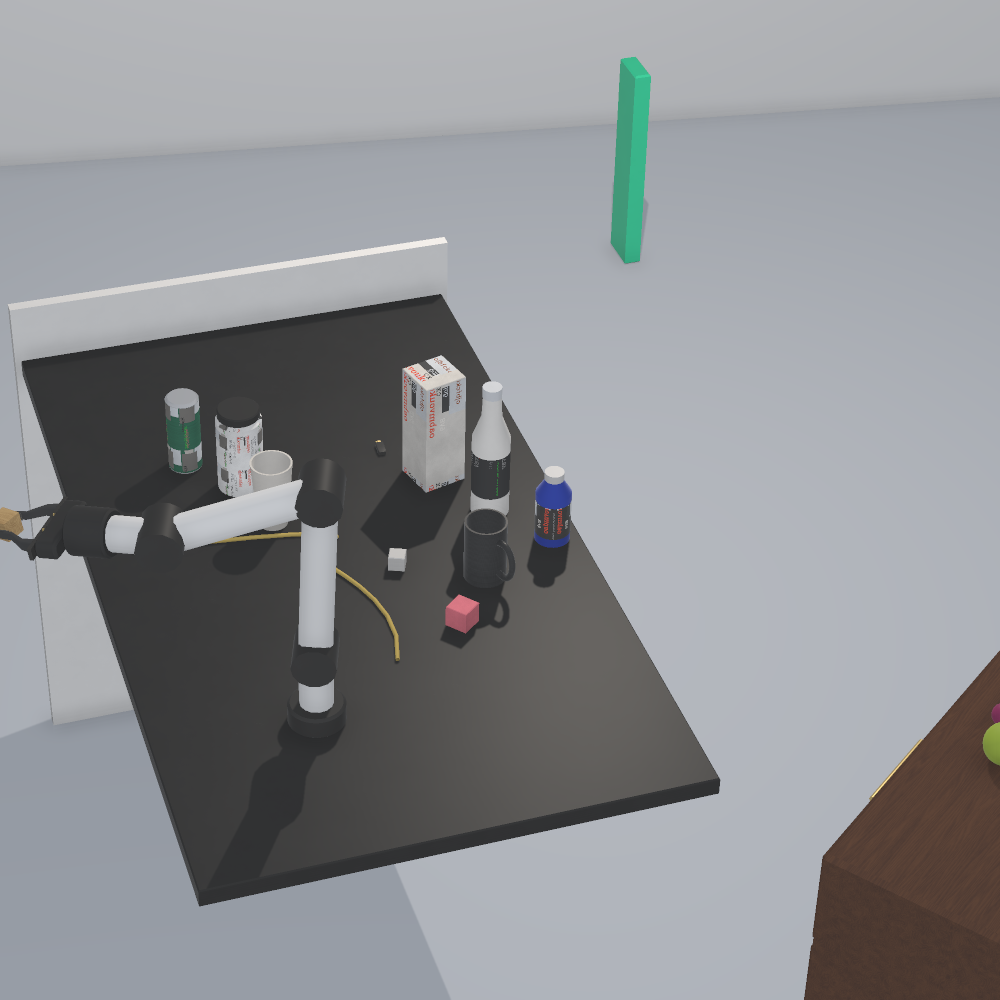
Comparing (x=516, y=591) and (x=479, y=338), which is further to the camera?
(x=479, y=338)

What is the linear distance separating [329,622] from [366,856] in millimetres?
324

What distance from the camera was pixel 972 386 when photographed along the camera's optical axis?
5.922 m

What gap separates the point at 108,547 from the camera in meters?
3.510

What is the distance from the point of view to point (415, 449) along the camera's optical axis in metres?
4.191

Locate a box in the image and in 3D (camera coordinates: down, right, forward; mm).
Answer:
(433, 423), at (-118, -103, 4137)

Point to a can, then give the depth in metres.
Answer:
[183,430], 4.180 metres

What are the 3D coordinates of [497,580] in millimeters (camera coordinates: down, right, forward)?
(121, -4, 4021)

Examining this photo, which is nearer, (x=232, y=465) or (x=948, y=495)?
(x=232, y=465)

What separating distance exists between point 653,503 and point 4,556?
1331 mm

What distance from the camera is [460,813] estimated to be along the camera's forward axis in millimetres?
3632

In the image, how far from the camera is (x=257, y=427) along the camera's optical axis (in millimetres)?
4120

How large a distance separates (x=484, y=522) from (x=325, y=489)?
0.573m

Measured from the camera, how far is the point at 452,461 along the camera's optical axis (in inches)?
165.57

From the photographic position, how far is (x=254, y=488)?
160.78 inches

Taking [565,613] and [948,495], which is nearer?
[565,613]

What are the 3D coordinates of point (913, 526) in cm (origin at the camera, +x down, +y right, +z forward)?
(5.5, 85.2, 550.9)

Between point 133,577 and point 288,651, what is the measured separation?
0.295 meters

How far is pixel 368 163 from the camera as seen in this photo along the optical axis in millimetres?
6652
